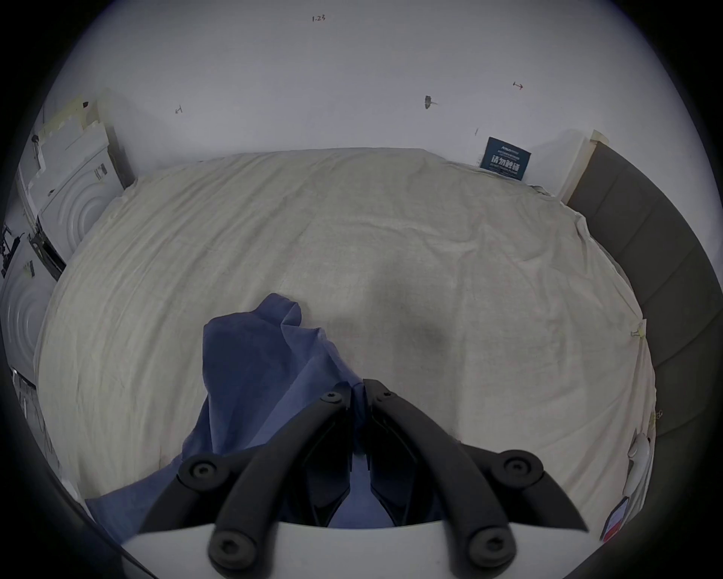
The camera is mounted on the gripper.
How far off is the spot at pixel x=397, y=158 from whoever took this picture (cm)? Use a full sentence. From the lens, the spot at pixel x=397, y=158 is about 50.3 cm away.
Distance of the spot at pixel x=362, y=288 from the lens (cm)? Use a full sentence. From where the picture was taken, the spot at pixel x=362, y=288 is about 24.5 cm away.
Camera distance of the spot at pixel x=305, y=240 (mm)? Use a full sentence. From the viewpoint of this photo, the spot at pixel x=305, y=240 is 289 mm away.
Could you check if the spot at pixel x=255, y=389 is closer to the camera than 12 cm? No.
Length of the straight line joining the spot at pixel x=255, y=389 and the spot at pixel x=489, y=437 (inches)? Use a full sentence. The estimated distance from the spot at pixel x=489, y=437 to the spot at pixel x=255, y=389 is 8.8 in.
